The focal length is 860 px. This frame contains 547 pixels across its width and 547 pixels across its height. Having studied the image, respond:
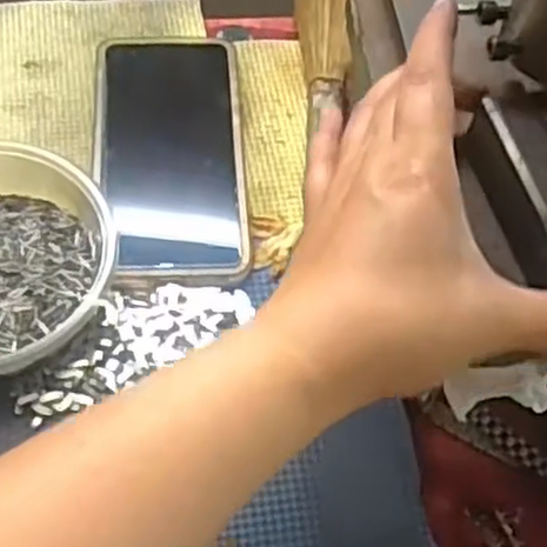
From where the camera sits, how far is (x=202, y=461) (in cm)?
25.9

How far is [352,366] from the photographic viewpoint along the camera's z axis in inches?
10.92

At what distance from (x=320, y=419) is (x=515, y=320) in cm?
7.4

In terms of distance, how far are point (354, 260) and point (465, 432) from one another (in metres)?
0.142

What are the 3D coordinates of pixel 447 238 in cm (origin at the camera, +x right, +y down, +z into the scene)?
(5.9, -1.2, 29.3)

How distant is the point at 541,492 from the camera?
0.384 m

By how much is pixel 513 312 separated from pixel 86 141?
0.832 ft

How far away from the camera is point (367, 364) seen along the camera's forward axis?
279mm

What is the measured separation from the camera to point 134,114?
1.474ft

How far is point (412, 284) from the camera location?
0.931 ft

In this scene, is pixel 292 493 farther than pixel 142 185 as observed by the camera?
No

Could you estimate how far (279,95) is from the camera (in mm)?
482

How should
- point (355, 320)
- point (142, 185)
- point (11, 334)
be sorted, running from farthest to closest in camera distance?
1. point (142, 185)
2. point (11, 334)
3. point (355, 320)

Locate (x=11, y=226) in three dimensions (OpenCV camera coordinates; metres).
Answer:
(-0.122, -0.022, 0.394)

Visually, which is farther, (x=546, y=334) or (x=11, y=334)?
(x=11, y=334)

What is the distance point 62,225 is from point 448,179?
0.185 metres

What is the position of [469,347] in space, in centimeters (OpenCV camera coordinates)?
(6.5, 2.5, 29.0)

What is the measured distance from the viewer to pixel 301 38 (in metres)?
0.506

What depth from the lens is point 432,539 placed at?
363mm

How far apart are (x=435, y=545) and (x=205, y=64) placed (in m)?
0.273

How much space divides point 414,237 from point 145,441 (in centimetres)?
11.1

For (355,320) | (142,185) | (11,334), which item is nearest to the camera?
(355,320)

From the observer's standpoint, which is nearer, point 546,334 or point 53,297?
point 546,334
